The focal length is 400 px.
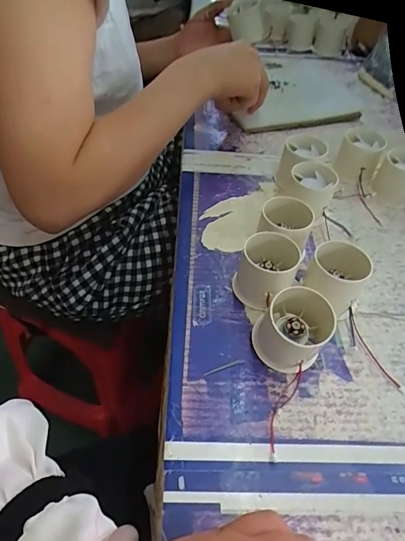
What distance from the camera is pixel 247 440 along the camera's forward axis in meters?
0.290

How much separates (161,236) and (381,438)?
373 mm

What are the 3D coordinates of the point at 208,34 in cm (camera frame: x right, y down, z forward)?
(1.0, -40.8, 68.7)

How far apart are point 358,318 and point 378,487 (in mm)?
142

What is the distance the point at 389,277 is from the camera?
0.402 m

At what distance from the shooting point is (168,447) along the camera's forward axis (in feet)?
0.919

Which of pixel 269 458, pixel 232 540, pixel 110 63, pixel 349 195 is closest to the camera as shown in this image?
pixel 232 540

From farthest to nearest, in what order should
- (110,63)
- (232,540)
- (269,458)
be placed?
(110,63)
(269,458)
(232,540)

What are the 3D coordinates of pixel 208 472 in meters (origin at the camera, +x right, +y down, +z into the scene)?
(0.004, 0.138, 0.271)

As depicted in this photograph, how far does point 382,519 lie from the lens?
259 mm

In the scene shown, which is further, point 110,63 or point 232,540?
point 110,63

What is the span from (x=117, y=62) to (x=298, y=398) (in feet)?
1.328

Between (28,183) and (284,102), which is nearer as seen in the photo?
(28,183)

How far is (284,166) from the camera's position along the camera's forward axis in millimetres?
478

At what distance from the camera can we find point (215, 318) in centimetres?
35.5

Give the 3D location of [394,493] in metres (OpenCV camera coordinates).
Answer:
(0.131, 0.151, 0.269)

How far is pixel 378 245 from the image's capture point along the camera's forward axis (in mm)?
434

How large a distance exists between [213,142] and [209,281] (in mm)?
263

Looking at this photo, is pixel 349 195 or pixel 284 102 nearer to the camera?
pixel 349 195

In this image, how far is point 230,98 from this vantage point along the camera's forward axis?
0.520m

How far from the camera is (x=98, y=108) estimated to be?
18.62 inches

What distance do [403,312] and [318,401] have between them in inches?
5.24
